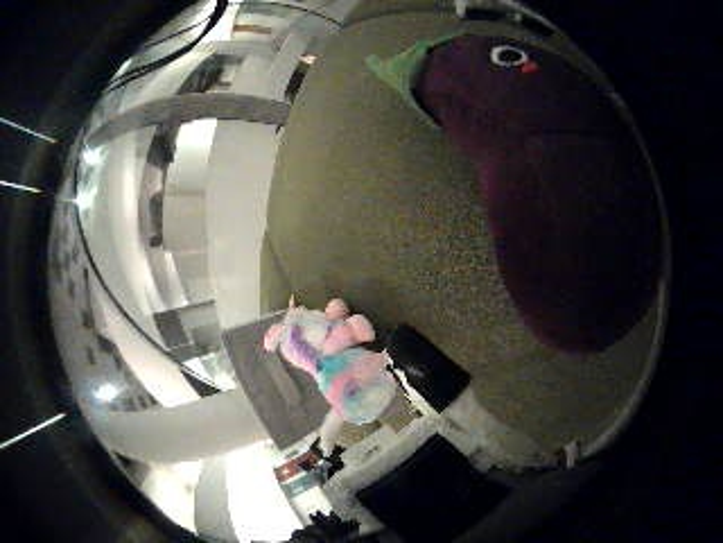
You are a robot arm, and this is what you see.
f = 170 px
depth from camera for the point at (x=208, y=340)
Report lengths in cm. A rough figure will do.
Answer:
311 centimeters
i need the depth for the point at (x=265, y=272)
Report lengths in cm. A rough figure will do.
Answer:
52 centimeters
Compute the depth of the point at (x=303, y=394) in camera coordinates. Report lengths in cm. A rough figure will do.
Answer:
25 centimeters
